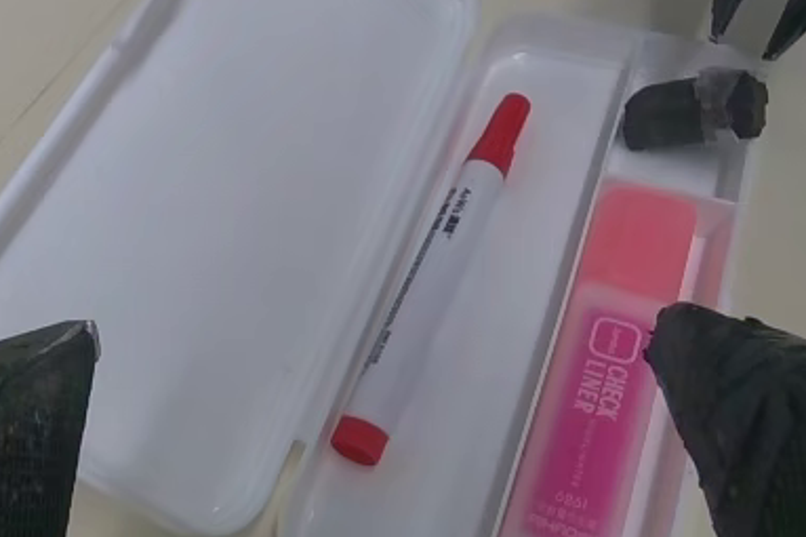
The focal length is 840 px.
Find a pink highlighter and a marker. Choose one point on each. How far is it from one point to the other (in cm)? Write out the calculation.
Pink highlighter: pixel (562, 523), depth ≈ 18.7 cm
Marker: pixel (419, 308), depth ≈ 22.3 cm
Gap across the image ≈ 5.5 cm
Depth gap = 22.3 - 18.7 = 3.6 cm
Distance = sqrt(gap across the image^2 + depth gap^2) = sqrt(5.5^2 + 3.6^2) = 6.6 cm
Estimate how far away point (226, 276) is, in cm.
20.9
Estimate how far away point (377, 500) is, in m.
0.207
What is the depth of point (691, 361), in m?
0.095
